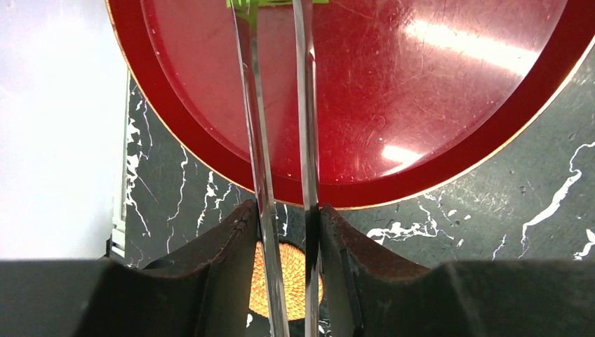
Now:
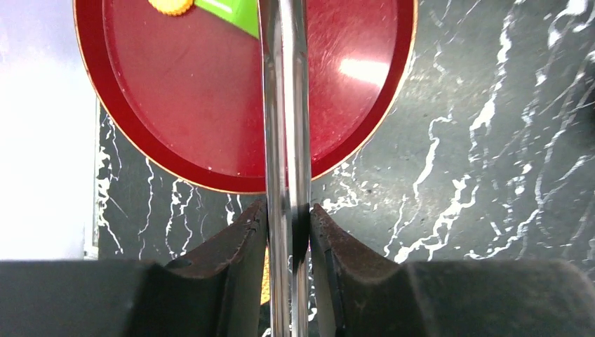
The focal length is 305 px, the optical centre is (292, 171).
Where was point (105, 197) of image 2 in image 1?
[134, 176]
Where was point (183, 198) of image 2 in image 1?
[219, 191]
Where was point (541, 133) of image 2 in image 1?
out of view
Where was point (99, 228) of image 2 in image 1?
[127, 206]
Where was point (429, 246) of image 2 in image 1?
hidden
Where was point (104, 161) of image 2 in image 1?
[134, 135]
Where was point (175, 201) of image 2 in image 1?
[210, 192]
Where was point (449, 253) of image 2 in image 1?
hidden
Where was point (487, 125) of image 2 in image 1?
out of view
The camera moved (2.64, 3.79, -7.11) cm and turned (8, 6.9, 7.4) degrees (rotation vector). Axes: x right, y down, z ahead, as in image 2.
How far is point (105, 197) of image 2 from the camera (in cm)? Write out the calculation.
Match in image 1: (134, 176)
Lens distortion: small
Without the rotation = (134, 176) rotated by (-8, -6.9, -7.4) degrees = (86, 246)
Shift in y = 246 - 197 = 49 px
Pixels from centre = 246 - 171 = 75 px
Depth = (focal length * move down - pixels from centre * move ahead) / shift = (305 * 3.79 - 75 * (-7.11)) / 49 = (1155.95 - (-533.25)) / 49 = 1689.2 / 49 = 34.5 cm
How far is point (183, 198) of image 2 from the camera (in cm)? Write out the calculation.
Match in image 1: (219, 191)
Lens distortion: small
Without the rotation = (219, 191) rotated by (-8, -6.9, -7.4) degrees = (183, 248)
Shift in y = 248 - 198 = 50 px
Pixels from centre = 248 - 171 = 77 px
Depth = (focal length * move down - pixels from centre * move ahead) / shift = (305 * 3.79 - 77 * (-7.11)) / 50 = (1155.95 - (-547.47)) / 50 = 1703.42 / 50 = 34.1 cm
